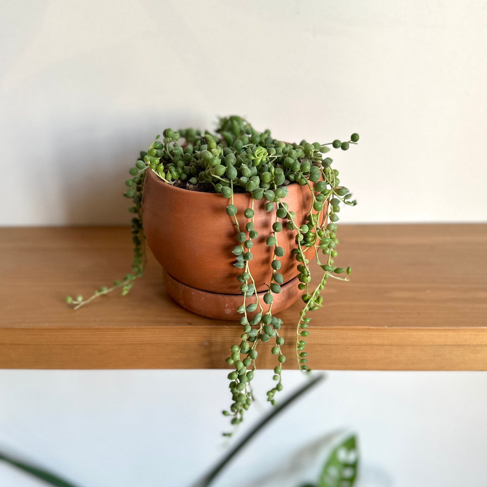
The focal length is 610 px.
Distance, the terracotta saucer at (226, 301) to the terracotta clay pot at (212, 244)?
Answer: The distance is about 5.6 cm.
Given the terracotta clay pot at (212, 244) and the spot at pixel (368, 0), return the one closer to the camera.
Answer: Should be the terracotta clay pot at (212, 244).
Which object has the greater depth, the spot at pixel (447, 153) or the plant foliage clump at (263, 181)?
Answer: The spot at pixel (447, 153), it's more distant.
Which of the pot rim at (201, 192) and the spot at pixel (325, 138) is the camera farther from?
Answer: The spot at pixel (325, 138) is more distant.
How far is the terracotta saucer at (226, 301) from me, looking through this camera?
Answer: That's 47.5 cm.
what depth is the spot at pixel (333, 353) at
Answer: Somewhere near 49.0 cm.
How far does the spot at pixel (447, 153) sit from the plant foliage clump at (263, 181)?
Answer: Just about 28.0 cm.
